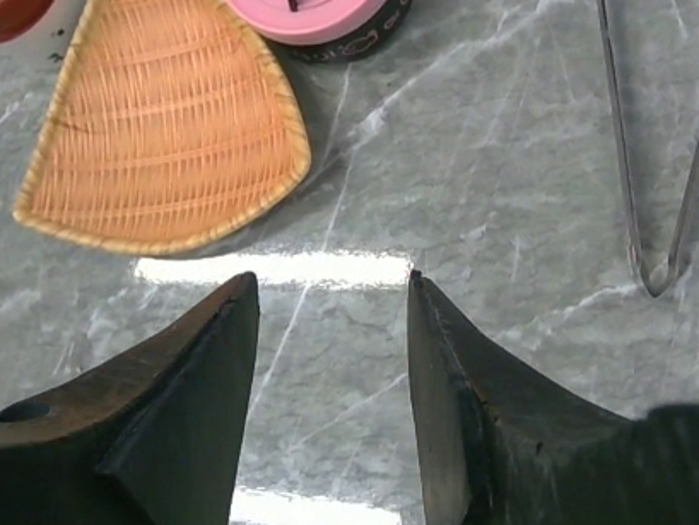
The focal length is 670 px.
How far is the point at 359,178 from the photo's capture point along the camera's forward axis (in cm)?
45.2

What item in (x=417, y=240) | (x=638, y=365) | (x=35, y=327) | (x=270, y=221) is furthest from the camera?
(x=35, y=327)

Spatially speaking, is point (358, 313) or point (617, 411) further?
point (358, 313)

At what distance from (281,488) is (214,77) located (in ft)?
0.941

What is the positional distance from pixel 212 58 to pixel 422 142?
16.7 centimetres

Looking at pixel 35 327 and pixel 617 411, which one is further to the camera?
pixel 35 327

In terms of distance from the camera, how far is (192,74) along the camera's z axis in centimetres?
48.7

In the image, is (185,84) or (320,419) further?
(185,84)

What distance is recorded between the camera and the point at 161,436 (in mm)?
82

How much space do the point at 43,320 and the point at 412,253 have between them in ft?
0.955

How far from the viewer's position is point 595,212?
1.329 ft

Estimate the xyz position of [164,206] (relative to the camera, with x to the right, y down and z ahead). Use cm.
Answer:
(-13.3, -4.1, 48.2)

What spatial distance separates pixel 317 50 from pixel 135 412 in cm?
37.8

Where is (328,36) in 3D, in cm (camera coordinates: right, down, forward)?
(-1.3, -13.9, 40.5)

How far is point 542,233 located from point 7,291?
408 mm

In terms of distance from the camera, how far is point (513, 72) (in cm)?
42.8

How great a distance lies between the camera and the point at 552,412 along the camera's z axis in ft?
0.250

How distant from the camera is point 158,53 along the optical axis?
0.491 metres

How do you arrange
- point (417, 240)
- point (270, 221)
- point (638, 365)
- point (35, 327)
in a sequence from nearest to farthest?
point (638, 365) < point (417, 240) < point (270, 221) < point (35, 327)

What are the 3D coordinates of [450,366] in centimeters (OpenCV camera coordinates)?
(1.4, 1.4, 9.4)

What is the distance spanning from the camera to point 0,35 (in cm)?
46.3

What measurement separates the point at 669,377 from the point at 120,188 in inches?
15.19

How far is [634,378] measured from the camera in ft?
1.283
